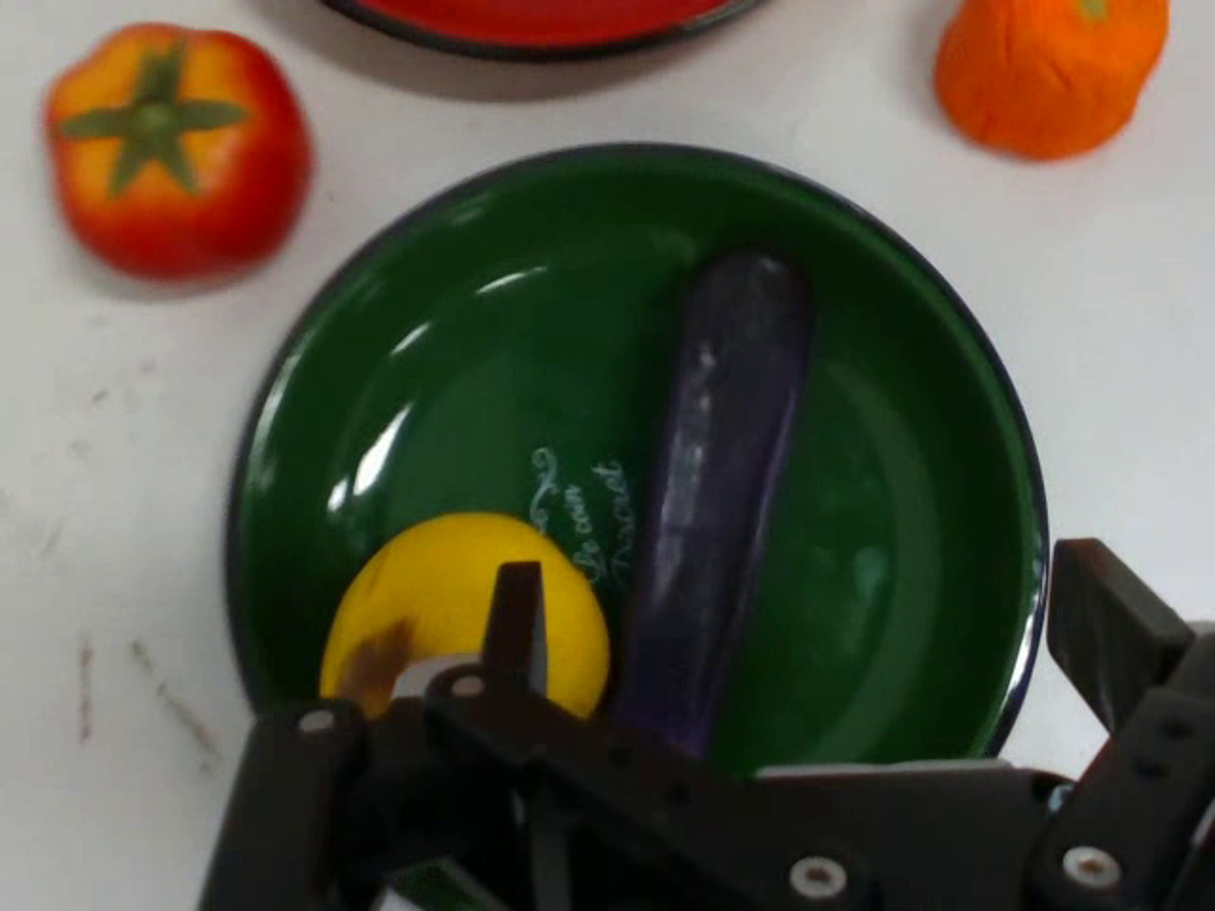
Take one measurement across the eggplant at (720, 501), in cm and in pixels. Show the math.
Physical size ≈ 3.3 cm
Endpoints: (651, 487), (769, 511)
Size in the image = √((769 − 651)² + (511 − 487)²) = 120 px
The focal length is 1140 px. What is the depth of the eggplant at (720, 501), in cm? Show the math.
Depth = focal length × physical size ÷ size in the image = 1140 × 3.3 ÷ 120 = 31.4 cm
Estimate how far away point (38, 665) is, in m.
0.346
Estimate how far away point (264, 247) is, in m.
0.337
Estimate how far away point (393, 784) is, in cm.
12.6
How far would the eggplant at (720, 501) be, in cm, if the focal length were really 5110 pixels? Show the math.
Depth = focal length × physical size ÷ size in the image = 5110 × 3.3 ÷ 120 = 140.5 cm
